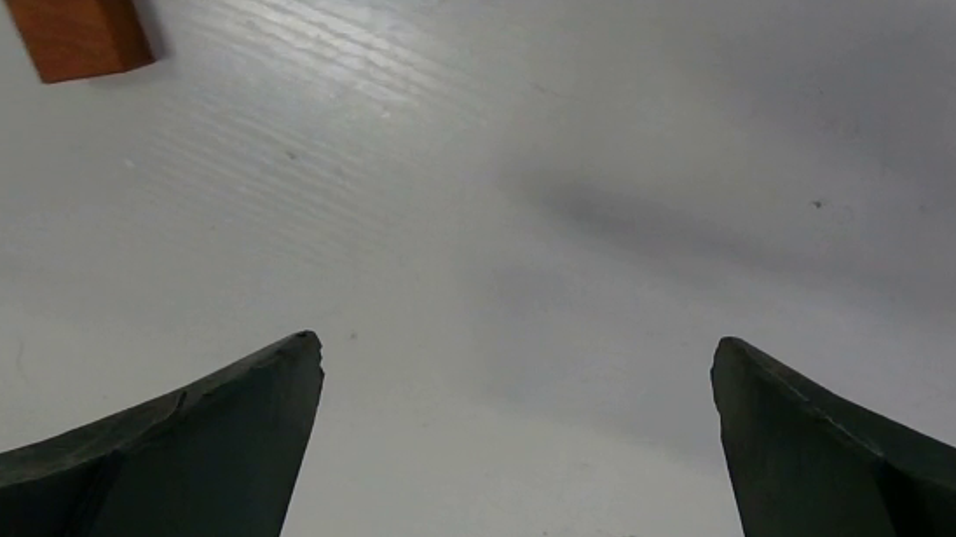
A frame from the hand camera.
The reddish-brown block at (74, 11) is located 6.3 inches from the end effector's fingertips.
